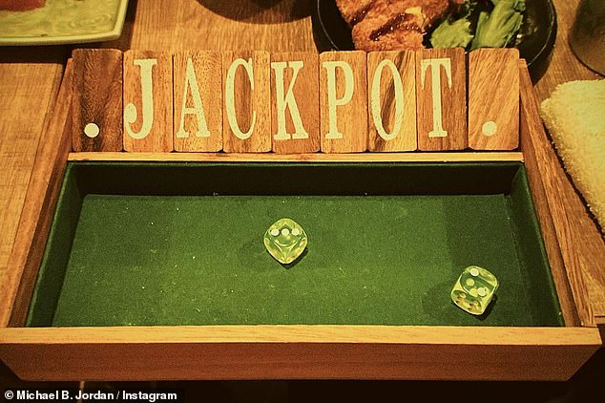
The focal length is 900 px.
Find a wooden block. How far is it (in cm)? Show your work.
Position in the image: (441, 99)
Endpoints: (440, 49), (442, 150)
Apparent size = sqrt((442 - 440)^2 + (150 - 49)^2) = 101 px
Actual size: about 4.3 cm
Distance = focal length * actual size / apparent size = 900 * 4.3 / 101 = 38.3 cm
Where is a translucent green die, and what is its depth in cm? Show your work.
Position in the image: (474, 289)
Endpoints: (464, 309), (485, 269)
Apparent size = sqrt((485 - 464)^2 + (309 - 269)^2) = 45 px
Actual size: about 1.8 cm
Distance = focal length * actual size / apparent size = 900 * 1.8 / 45 = 36.0 cm
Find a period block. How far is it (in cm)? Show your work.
Position in the image: (96, 100)
Endpoints: (96, 150), (97, 49)
Apparent size = sqrt((97 - 96)^2 + (150 - 49)^2) = 101 px
Actual size: about 4.3 cm
Distance = focal length * actual size / apparent size = 900 * 4.3 / 101 = 38.3 cm
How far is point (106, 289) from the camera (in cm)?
37.0
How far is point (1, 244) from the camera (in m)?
0.375
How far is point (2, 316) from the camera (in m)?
0.332
